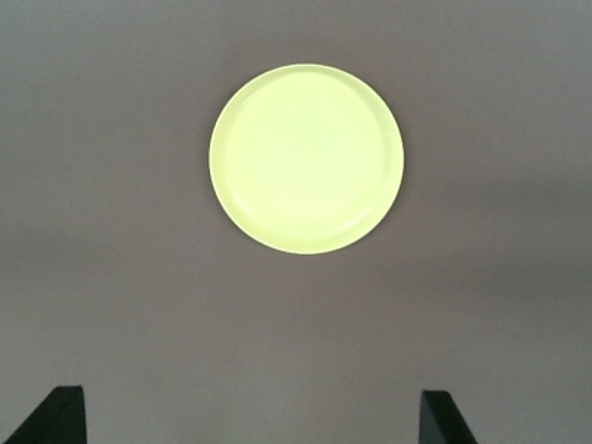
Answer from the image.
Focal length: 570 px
how far forward along the gripper's pointing direction is the yellow plate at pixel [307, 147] relative to the finger tips
=> 401 mm
Which horizontal and vertical shift centers the end effector on the yellow plate?
=> Right: 26 mm, up: 63 mm
